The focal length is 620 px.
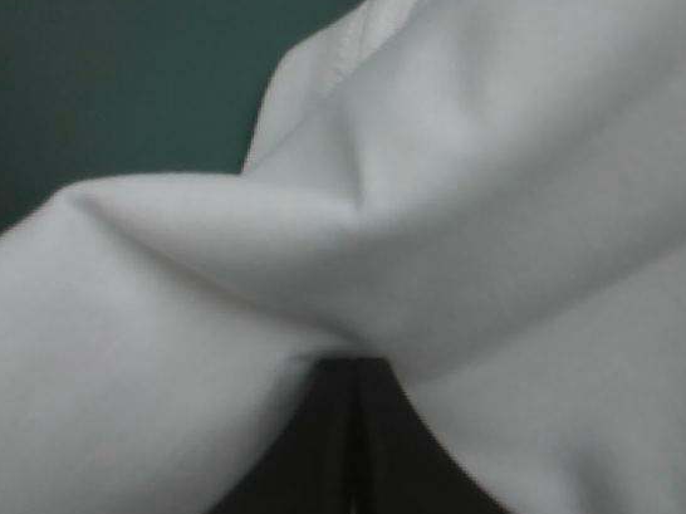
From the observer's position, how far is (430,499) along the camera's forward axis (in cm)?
7.3

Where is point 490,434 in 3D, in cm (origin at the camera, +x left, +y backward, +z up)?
(-3.0, -12.7, -3.6)

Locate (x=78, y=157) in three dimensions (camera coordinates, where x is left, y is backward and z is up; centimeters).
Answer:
(4.9, -11.7, 1.9)

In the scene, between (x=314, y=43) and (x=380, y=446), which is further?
(x=314, y=43)

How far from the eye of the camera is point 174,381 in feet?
0.36

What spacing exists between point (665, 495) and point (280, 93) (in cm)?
11.3

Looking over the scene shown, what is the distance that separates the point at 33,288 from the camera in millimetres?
104

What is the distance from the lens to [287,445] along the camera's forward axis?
0.09 meters

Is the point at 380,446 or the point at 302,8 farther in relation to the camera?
the point at 302,8

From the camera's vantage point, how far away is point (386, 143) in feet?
0.36

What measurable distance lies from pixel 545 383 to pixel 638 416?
21 mm

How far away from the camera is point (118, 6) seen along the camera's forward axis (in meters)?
0.12

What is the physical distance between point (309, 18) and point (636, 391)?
103 mm

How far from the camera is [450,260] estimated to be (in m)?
0.12

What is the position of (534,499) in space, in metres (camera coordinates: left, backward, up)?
(-0.039, -0.128, -0.049)

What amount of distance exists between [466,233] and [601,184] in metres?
0.03

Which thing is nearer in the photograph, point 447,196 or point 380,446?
point 380,446

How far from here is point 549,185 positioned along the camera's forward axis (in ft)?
0.38

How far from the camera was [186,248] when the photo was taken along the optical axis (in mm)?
107

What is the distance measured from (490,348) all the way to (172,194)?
69 mm

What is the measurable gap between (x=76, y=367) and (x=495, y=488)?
83 mm
